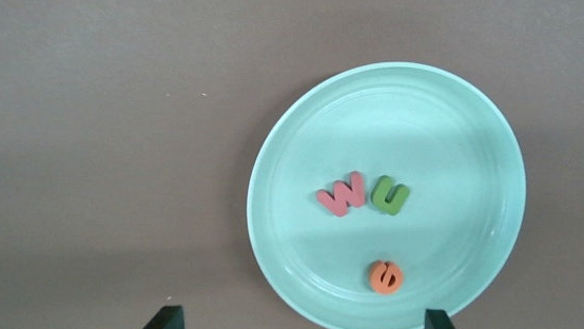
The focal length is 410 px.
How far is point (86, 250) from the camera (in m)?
0.288
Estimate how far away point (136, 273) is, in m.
0.297
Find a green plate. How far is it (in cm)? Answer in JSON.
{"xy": [480, 126], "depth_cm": 28.8}
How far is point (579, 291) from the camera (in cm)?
35.0
